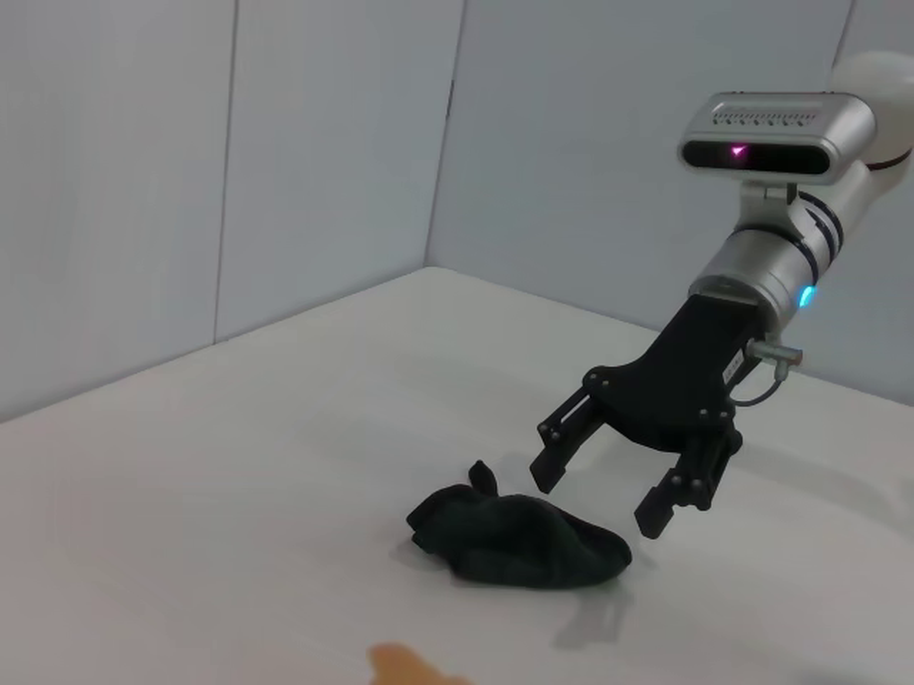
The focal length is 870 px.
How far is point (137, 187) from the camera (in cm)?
61.3
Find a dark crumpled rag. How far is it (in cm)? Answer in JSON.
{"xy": [514, 543], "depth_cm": 49.9}
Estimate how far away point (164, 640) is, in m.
0.416
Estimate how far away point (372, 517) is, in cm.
54.1
